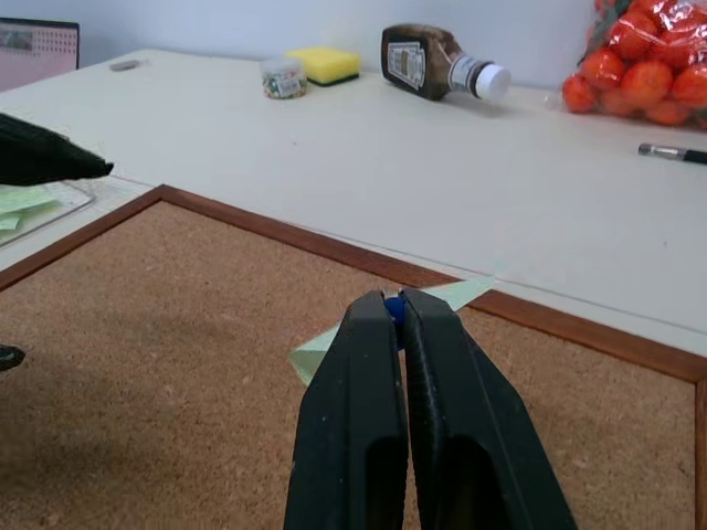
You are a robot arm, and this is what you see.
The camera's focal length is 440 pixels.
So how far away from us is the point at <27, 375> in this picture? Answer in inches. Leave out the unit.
8.2

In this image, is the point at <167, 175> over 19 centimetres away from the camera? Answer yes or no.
Yes.

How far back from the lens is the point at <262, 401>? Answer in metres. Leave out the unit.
0.192

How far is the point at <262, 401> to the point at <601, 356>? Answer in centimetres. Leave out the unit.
15.9

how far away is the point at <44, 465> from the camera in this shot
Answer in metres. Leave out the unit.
0.173

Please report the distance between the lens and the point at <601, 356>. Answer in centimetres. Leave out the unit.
20.4

